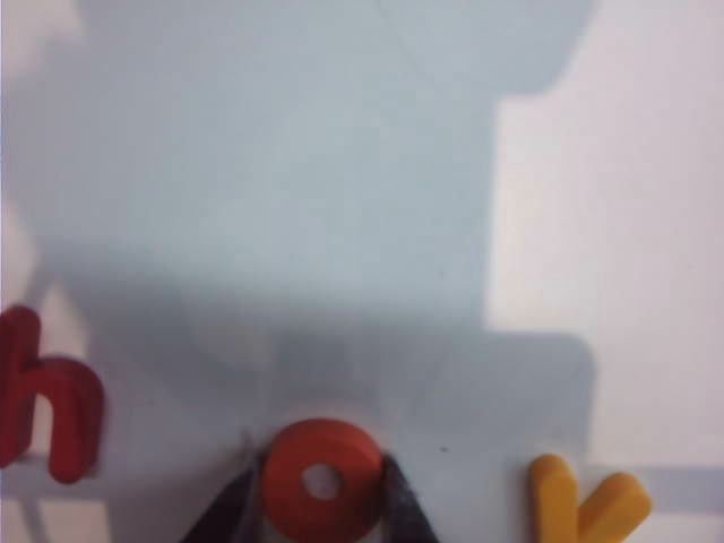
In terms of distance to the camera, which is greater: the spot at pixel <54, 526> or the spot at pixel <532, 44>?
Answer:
The spot at pixel <54, 526>.
